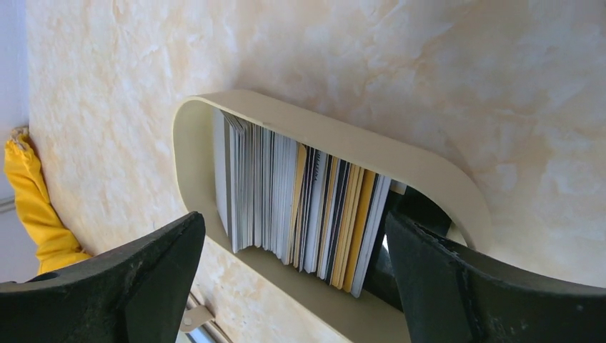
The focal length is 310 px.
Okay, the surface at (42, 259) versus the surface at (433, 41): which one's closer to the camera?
The surface at (433, 41) sits closer.
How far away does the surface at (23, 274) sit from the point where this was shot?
The surface at (23, 274) sits about 82.9 centimetres away.
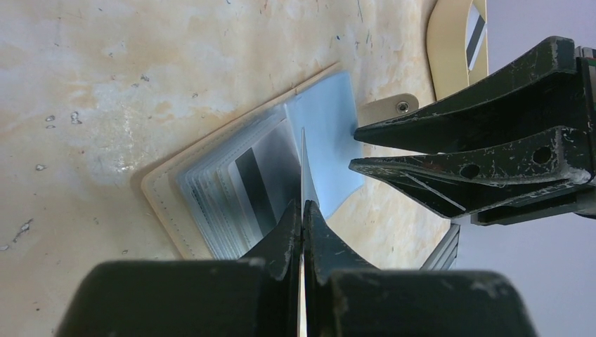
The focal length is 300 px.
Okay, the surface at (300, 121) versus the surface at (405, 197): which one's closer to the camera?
The surface at (300, 121) sits closer.
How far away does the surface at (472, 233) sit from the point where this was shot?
The surface at (472, 233) sits about 64.0 centimetres away.
